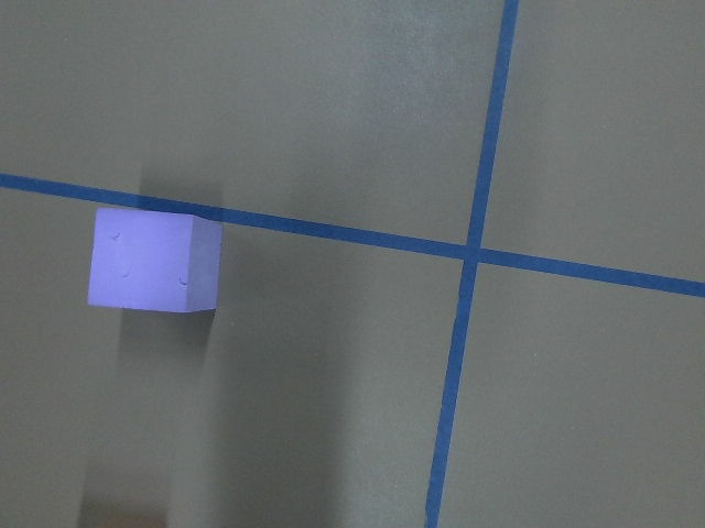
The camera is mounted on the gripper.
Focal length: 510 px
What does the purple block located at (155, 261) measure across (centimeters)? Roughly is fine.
~8 cm

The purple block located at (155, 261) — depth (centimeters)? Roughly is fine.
~31 cm

